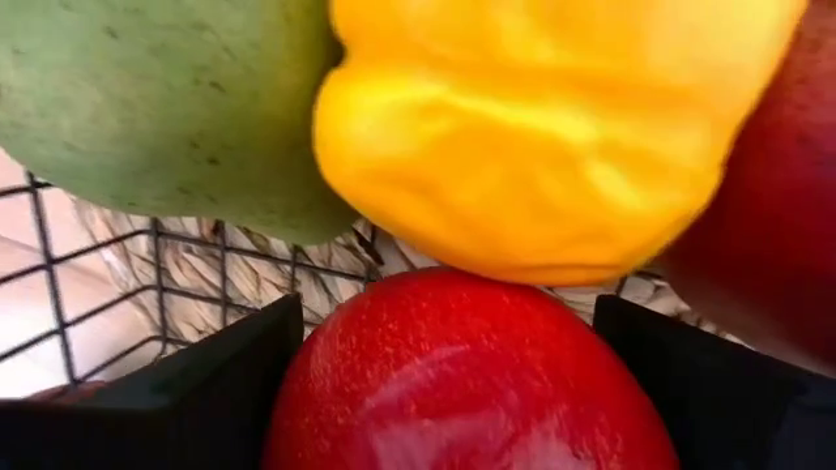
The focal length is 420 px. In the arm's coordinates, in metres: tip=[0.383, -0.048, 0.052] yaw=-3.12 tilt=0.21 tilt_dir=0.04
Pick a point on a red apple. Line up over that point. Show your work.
Red apple: pixel (451, 376)
Going straight down, the gripper lands at: (455, 310)
Error right in the image ≈ 0.004 m
Error up in the image ≈ 0.013 m, after correcting for the viewing angle (in raw pixels, the point is below the landing spot)
Image right, in the arm's axes = (cos(yaw), sin(yaw)) = (cos(-3.12), sin(-3.12)) = (-1.000, -0.022)
Image up, in the arm's axes = (-sin(yaw), cos(yaw)) = (0.022, -1.000)
Move = error right × image right + error up × image up = 0.004 × (-1.000, -0.022) + 0.013 × (0.022, -1.000) = (-0.004, -0.013) m
New position = tip + move = (0.383, -0.048) + (-0.004, -0.013) = (0.379, -0.061) m
Distance to move = √((-0.004)² + (-0.013)²) = 0.014 m
Lined up already (within 0.02 m)? 0.014 < 0.02, so yes
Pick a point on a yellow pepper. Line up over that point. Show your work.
Yellow pepper: pixel (529, 119)
Going straight down, the gripper lands at: (455, 310)
Error right in the image ≈ 0.012 m
Error up in the image ≈ 0.051 m
Image right, in the arm's axes = (cos(yaw), sin(yaw)) = (cos(-3.12), sin(-3.12)) = (-1.000, -0.022)
Image up, in the arm's axes = (-sin(yaw), cos(yaw)) = (0.022, -1.000)
Move = error right × image right + error up × image up = 0.012 × (-1.000, -0.022) + 0.051 × (0.022, -1.000) = (-0.011, -0.051) m
New position = tip + move = (0.383, -0.048) + (-0.011, -0.051) = (0.372, -0.099) m
Distance to move = √((-0.011)² + (-0.051)²) = 0.052 m
Lined up already (within 0.02 m)? 0.052 ≥ 0.02, so no
